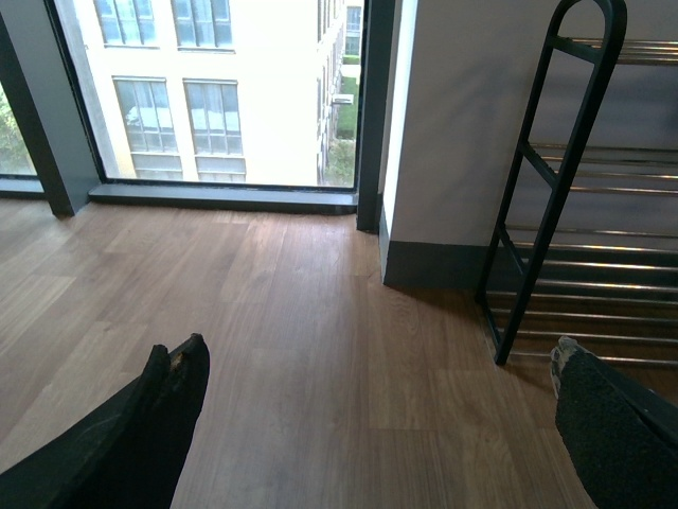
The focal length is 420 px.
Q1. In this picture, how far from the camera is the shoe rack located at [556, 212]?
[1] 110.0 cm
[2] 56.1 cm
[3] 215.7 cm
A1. 2

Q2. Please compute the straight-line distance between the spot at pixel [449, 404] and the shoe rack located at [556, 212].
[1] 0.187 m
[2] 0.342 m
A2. 2

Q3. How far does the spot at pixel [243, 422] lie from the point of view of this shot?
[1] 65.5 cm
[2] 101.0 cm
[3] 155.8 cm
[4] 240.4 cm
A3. 1

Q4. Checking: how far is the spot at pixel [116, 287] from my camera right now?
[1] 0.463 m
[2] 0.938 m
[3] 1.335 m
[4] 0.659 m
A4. 2

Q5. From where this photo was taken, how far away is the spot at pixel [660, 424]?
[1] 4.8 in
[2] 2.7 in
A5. 2

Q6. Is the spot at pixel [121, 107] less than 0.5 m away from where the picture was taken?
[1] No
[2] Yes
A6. 1

